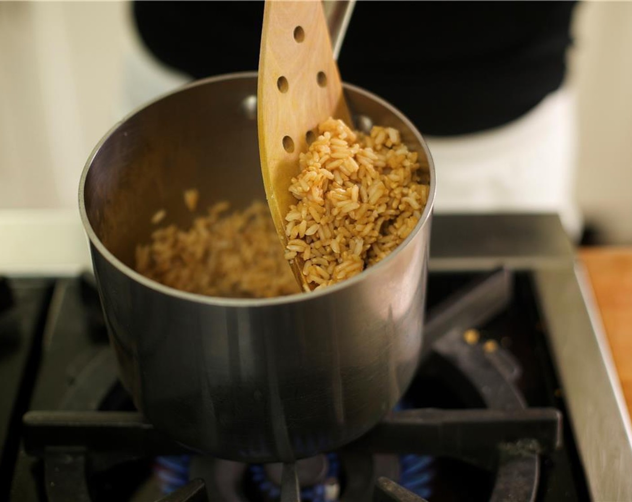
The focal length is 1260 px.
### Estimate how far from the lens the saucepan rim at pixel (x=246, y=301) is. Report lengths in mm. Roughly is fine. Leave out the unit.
597

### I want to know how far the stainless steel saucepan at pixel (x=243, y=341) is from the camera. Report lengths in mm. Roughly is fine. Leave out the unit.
612

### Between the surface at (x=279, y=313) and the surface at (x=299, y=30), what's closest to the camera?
surface at (x=279, y=313)

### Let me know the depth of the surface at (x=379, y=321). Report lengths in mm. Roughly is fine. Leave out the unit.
638

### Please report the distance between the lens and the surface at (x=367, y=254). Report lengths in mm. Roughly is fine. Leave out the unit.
714

